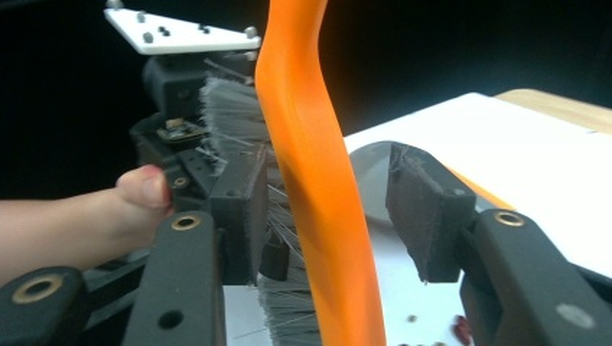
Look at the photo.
Prompt: In this picture, how far from the camera is the handle at column 318, row 180?
[1] 35 centimeters [2] 72 centimeters [3] 17 centimeters [4] 8 centimeters
Response: 4

Prompt: I'd like to know the distance between the handle at column 318, row 180 and the surface at column 446, row 286.
[1] 23 centimeters [2] 46 centimeters [3] 91 centimeters
Response: 1

Prompt: Is the surface at column 158, row 152 at a shallower depth than the surface at column 351, row 283?
[1] Yes [2] No
Response: 2

Prompt: The surface at column 485, row 153 or the surface at column 300, row 114, which one's closer?
[1] the surface at column 300, row 114 [2] the surface at column 485, row 153
Response: 1

